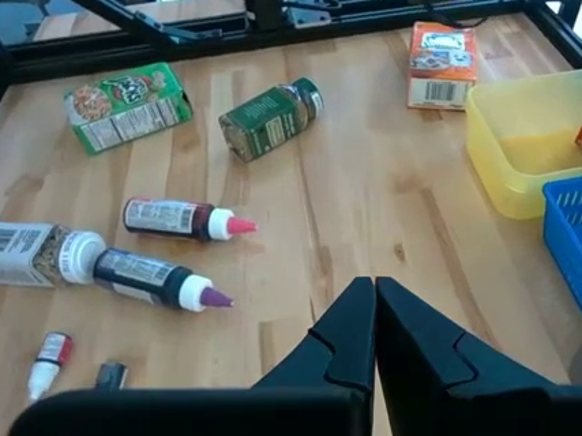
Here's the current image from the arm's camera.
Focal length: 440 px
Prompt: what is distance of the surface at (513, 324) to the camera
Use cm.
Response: About 32.6 centimetres

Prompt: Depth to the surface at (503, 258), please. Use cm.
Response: About 36.3 centimetres

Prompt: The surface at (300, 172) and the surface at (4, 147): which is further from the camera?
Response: The surface at (4, 147)

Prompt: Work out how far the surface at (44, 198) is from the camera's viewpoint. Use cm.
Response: About 48.6 centimetres

